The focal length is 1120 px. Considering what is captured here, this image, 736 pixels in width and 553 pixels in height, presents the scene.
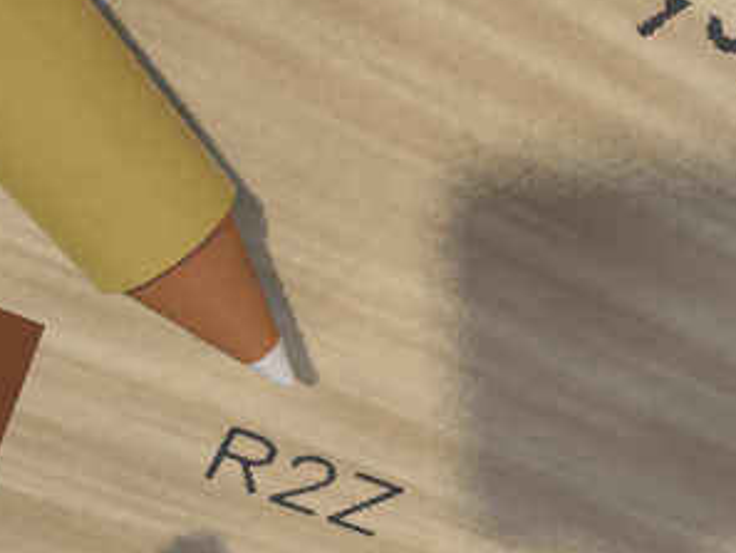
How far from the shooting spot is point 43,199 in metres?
0.102

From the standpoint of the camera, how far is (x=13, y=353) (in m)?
0.131

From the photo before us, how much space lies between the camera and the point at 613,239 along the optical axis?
119mm

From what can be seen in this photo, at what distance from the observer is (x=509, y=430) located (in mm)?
134

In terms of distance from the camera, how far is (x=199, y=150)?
108mm
